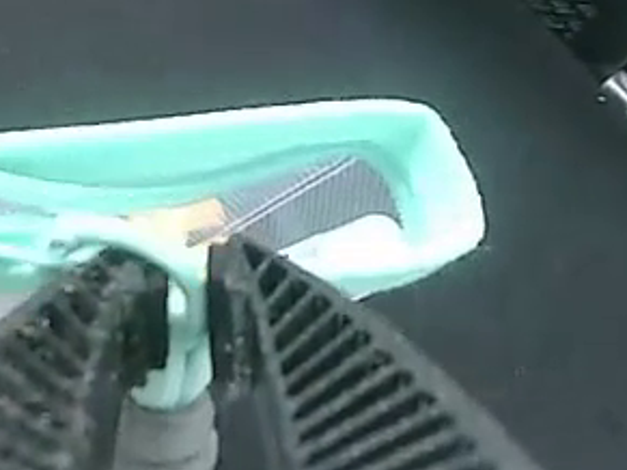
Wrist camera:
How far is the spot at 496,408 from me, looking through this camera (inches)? 15.8 in
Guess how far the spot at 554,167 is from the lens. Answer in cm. 47.6 cm
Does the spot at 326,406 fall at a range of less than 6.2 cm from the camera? no
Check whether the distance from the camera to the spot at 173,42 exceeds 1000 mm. no
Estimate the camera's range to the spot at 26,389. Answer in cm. 9.9 cm
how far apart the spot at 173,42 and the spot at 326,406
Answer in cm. 34.8 cm
